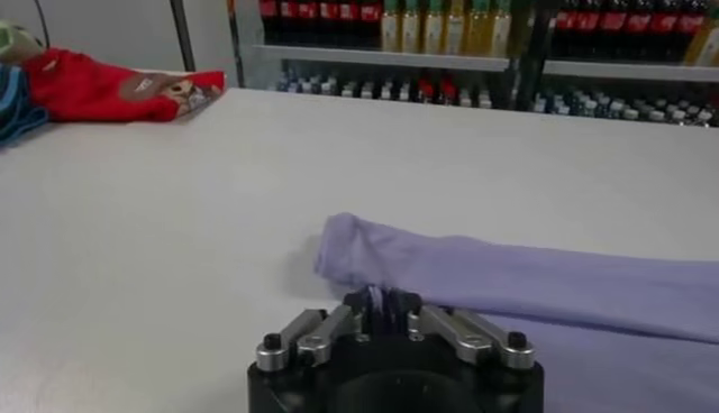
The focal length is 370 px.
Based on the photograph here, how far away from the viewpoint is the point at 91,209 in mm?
293

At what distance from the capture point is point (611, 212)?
0.287 meters

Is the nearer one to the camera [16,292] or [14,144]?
[16,292]

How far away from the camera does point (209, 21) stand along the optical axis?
1.906 meters

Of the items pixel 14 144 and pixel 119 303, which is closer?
pixel 119 303

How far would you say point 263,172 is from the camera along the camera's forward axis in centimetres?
33.9

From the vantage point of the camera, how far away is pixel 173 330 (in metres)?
0.203

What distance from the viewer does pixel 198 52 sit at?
2009mm

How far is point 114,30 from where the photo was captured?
2.001 m

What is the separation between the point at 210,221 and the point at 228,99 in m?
0.264

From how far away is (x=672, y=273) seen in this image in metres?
0.237

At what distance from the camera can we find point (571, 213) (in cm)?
28.7

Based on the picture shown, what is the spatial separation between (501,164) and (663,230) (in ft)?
0.435

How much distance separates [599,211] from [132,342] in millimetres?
331

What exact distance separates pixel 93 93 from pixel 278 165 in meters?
0.298

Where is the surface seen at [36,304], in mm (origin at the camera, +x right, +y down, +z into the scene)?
(-191, 55, 217)

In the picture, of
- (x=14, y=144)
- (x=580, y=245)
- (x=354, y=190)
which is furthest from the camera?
(x=14, y=144)

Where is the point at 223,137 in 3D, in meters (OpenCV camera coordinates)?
(-0.147, -0.080, 0.396)

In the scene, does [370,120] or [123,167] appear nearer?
[123,167]

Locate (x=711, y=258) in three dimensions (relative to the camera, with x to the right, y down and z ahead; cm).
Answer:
(23.6, 3.1, 24.6)

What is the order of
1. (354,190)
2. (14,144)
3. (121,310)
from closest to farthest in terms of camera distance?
(121,310) < (354,190) < (14,144)

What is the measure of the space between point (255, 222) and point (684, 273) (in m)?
0.293

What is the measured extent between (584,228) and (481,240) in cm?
8.2
